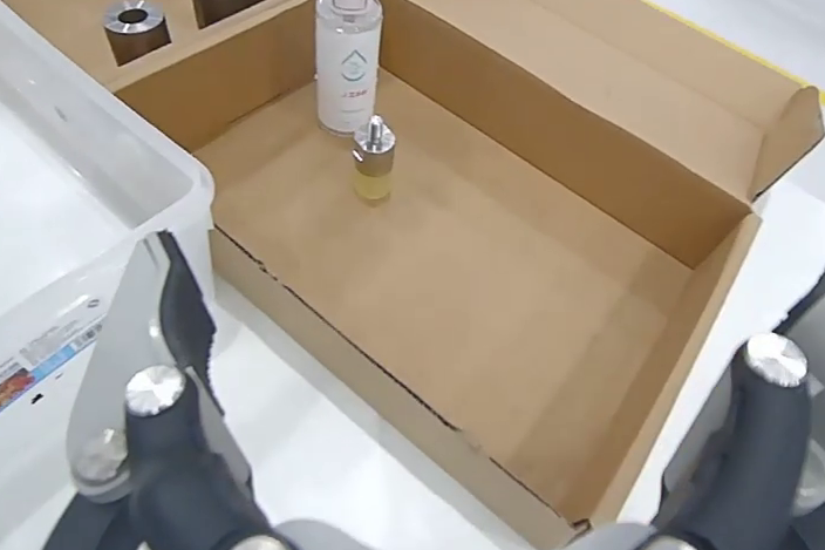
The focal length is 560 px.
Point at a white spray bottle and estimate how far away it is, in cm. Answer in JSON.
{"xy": [350, 13], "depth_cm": 33.1}
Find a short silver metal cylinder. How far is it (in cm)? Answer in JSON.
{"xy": [137, 26], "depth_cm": 36.4}
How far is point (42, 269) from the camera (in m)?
0.304
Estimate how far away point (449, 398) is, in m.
0.298
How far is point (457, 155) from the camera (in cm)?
41.4
